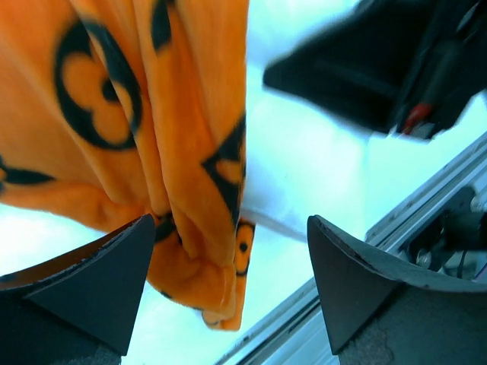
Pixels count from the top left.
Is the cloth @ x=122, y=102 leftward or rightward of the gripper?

Easy: left.

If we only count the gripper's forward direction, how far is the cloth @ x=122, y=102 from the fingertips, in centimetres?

Still 5.1 centimetres.

